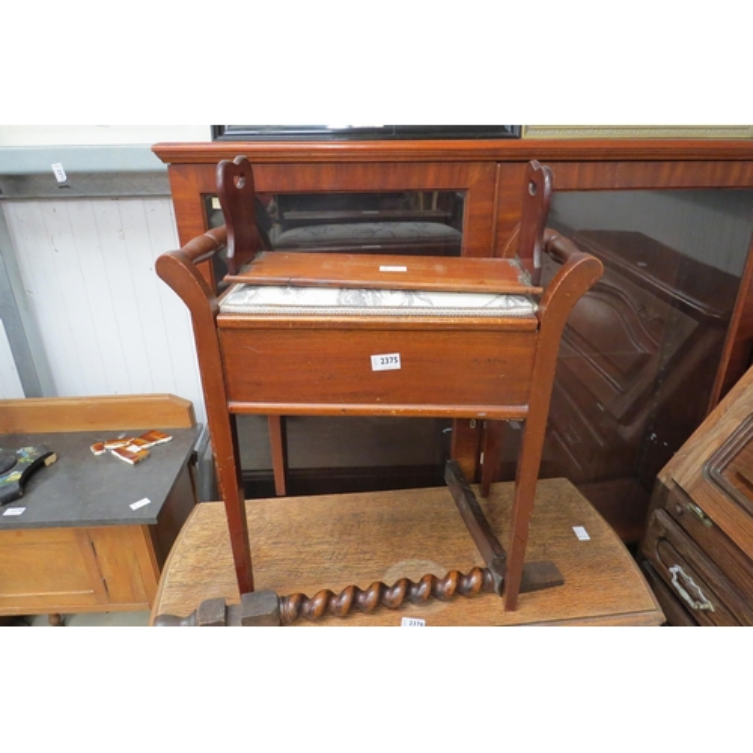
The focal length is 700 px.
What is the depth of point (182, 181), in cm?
118.7
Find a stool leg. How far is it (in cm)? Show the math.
Pixel: (523, 506)
Edges: (508, 610), (547, 401)
Span in pixels = sqrt((547 - 508)^2 + (610 - 401)^2) = 213 px
Physical span: about 32.0 cm
Depth = focal length * physical span / span in pixels = 700 * 32.0 / 213 = 105.2 cm
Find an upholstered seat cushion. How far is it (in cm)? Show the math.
Pixel: (371, 303)
Edges: (223, 297), (533, 306)
Span in pixels = sqrt((533 - 223)^2 + (306 - 297)^2) = 310 px
Physical span: about 42.5 cm
Depth = focal length * physical span / span in pixels = 700 * 42.5 / 310 = 96.0 cm
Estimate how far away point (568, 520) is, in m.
1.352
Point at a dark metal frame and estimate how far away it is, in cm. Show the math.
Pixel: (360, 131)
Edges: (213, 134), (520, 131)
Span in pixels = sqrt((520 - 213)^2 + (134 - 131)^2) = 307 px
Physical span: about 57.1 cm
Depth = focal length * physical span / span in pixels = 700 * 57.1 / 307 = 130.2 cm
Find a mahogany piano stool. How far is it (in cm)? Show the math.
Pixel: (356, 338)
Edges: (193, 324), (554, 369)
Span in pixels = sqrt((554 - 193)^2 + (369 - 324)^2) = 364 px
Physical span: about 50.5 cm
Depth = focal length * physical span / span in pixels = 700 * 50.5 / 364 = 97.1 cm
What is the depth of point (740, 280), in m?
1.395
